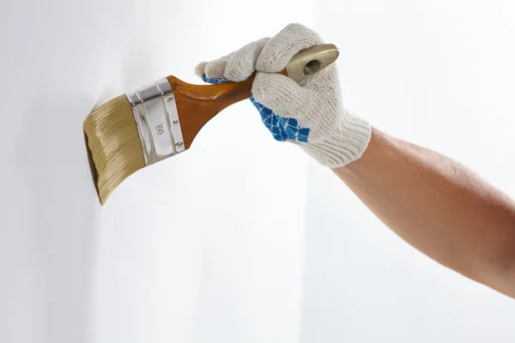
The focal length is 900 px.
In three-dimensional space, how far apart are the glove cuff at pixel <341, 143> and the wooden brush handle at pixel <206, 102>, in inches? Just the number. 6.2
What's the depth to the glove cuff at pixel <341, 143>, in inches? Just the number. 35.2
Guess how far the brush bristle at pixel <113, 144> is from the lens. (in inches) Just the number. 30.6
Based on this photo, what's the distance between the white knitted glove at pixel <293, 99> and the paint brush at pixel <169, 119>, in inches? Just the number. 4.6
